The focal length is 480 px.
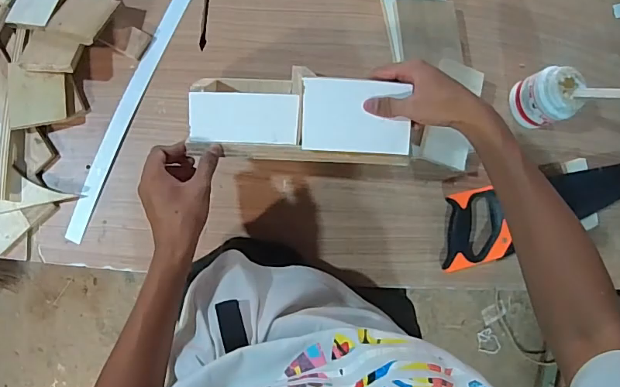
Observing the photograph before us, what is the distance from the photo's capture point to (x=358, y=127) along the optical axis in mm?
522

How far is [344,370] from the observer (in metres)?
0.355

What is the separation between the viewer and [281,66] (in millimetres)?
684

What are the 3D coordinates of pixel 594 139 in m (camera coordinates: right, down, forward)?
(0.516, -0.100, 0.749)

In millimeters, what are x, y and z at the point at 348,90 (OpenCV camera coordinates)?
(43, -112, 511)

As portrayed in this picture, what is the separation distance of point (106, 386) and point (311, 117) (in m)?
0.347

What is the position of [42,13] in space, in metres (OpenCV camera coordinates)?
(-0.399, -0.281, 0.605)

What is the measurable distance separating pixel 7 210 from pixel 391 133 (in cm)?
56.8

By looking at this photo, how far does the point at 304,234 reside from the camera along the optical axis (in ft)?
2.263

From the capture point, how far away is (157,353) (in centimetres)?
42.5

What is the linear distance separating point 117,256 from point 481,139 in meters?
0.523

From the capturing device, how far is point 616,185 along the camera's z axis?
73.9 centimetres

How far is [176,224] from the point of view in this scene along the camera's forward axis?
0.463 metres

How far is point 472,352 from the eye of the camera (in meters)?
1.522

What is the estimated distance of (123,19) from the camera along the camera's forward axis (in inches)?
26.25
